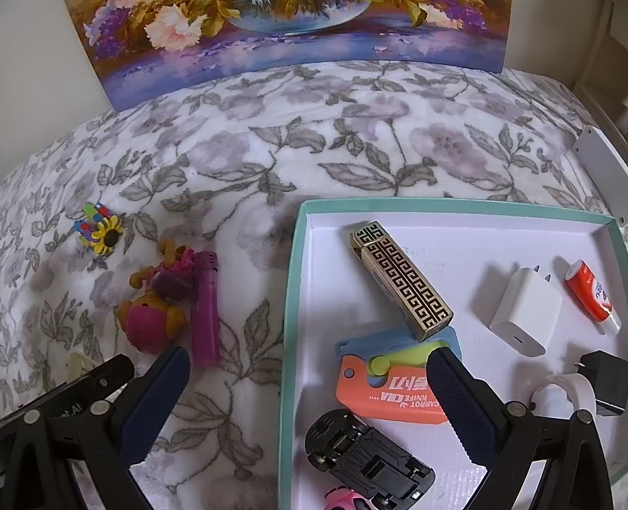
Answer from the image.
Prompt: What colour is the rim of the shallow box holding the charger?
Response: The rim is a pale teal green.

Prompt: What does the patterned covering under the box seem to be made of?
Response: It seems to be made of fabric.

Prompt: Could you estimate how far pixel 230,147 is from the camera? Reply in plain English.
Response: Around 0.240 metres.

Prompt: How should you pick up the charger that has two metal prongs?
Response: Grip its body, not the prongs.

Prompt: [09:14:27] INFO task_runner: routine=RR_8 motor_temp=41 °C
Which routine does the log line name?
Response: RR_8

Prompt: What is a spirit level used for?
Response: It is used to check whether a surface is perfectly horizontal or vertical.

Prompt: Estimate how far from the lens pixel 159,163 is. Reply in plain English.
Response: I'd estimate 0.252 metres.

